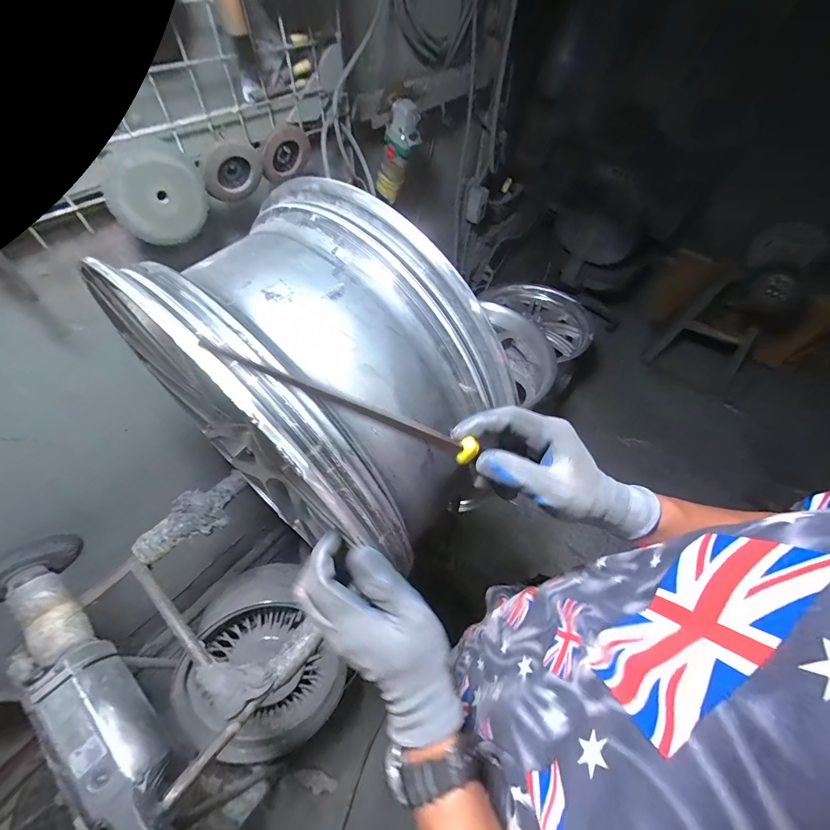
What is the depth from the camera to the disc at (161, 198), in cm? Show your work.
Edges: (155, 137), (155, 246)
Physical size parallel to the image plane ≈ 15.4 cm
Size in pixels = 246 - 137 = 109 px
Focal length ≈ 360 px
Depth = focal length * physical size / size in pixels = 360 * 15.4 / 109 = 50.9 cm
